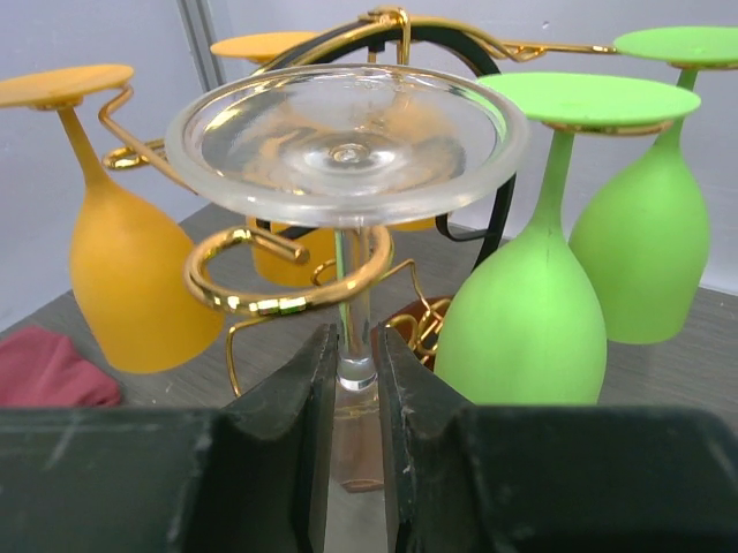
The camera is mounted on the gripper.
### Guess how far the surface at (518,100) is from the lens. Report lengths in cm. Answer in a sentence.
The distance between the lens and the surface at (518,100) is 14.9 centimeters.

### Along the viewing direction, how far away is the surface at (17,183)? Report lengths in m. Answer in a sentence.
In this image, the depth of the surface at (17,183) is roughly 0.536 meters.

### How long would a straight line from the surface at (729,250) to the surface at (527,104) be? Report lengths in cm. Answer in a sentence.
The vector from the surface at (729,250) to the surface at (527,104) has a length of 44.8 centimeters.

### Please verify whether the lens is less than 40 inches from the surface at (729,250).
Yes.

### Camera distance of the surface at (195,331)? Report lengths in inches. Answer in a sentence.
The range from the camera to the surface at (195,331) is 11.4 inches.

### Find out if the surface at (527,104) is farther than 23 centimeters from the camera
No.

